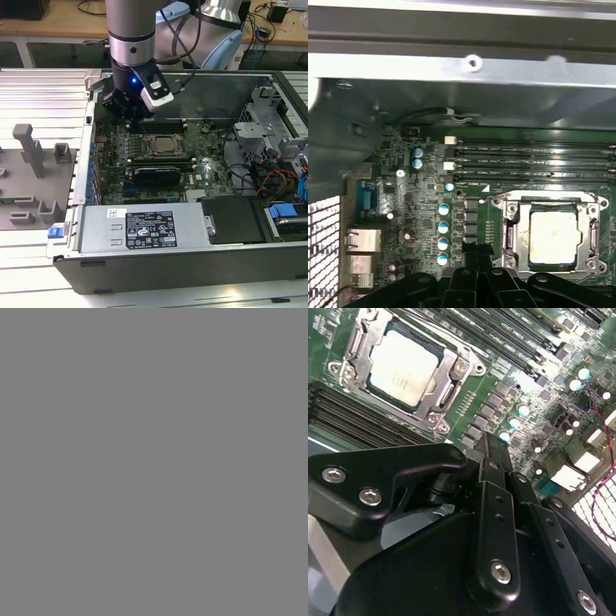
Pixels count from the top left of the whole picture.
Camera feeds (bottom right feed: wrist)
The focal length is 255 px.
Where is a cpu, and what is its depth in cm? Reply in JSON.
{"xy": [403, 369], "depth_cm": 18.5}
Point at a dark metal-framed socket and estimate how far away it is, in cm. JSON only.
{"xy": [437, 403], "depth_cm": 19.9}
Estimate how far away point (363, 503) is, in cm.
6.7
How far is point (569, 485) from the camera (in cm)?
20.6
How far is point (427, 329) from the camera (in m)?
0.175
